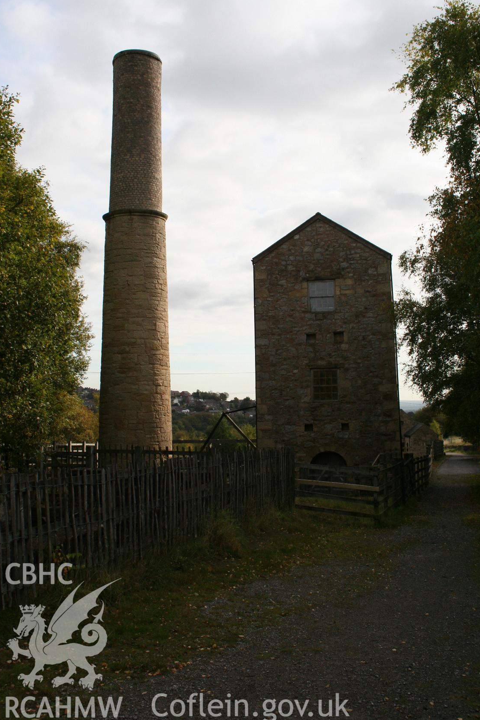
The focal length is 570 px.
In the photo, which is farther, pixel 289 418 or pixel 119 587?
pixel 289 418

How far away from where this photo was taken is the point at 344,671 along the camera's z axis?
16.6 feet

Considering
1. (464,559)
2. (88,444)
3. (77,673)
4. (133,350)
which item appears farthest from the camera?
(88,444)

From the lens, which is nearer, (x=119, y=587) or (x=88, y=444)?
(x=119, y=587)

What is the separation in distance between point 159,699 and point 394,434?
14695mm

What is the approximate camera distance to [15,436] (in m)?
13.3

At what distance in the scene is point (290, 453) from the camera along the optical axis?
14041 mm

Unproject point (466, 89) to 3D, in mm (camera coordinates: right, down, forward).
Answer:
(5844, -6959, 14625)

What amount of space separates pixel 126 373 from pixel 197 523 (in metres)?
6.36

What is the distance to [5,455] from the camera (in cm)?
1519

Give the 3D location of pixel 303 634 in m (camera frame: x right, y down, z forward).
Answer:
(0.68, 2.91, 6.06)

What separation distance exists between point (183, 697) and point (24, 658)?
1657mm

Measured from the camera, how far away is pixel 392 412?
18.2m

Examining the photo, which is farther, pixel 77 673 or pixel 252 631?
pixel 252 631

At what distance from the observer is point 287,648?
5.65m

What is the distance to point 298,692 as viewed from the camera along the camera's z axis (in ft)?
15.3

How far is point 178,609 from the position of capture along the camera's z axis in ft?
21.8

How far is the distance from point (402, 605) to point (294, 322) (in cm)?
1288

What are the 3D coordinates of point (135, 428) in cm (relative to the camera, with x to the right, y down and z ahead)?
(-272, 180, 1489)

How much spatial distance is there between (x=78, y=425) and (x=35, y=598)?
3205cm

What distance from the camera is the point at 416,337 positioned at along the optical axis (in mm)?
18891

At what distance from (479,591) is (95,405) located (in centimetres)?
4460

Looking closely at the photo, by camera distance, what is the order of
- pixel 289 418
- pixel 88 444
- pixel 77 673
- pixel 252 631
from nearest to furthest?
pixel 77 673 < pixel 252 631 < pixel 289 418 < pixel 88 444
